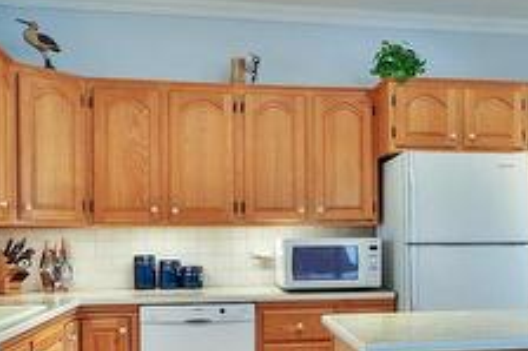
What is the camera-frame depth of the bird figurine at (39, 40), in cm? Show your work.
Opposite edges: (17, 18), (55, 68)
True size across the line of sight ~ 34.9 cm
Size in pixels = sqrt((55 - 17)**2 + (68 - 18)**2) = 63 px
Focal length ~ 670 px
Distance from the camera = focal length * true size / size in pixels = 670 * 34.9 / 63 = 371.2 cm
